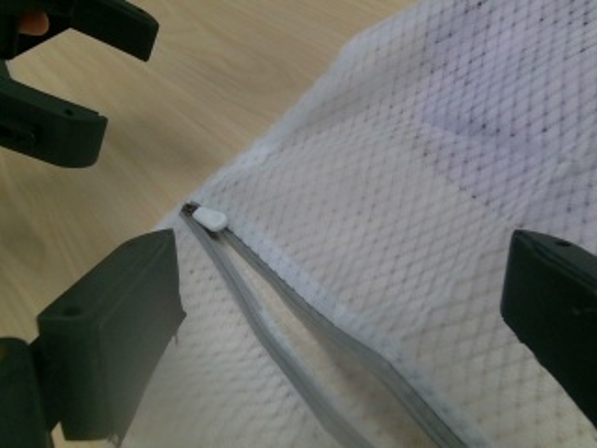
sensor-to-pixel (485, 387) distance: 0.138 m.
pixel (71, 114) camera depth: 0.145 m.
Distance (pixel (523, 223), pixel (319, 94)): 0.123 m.
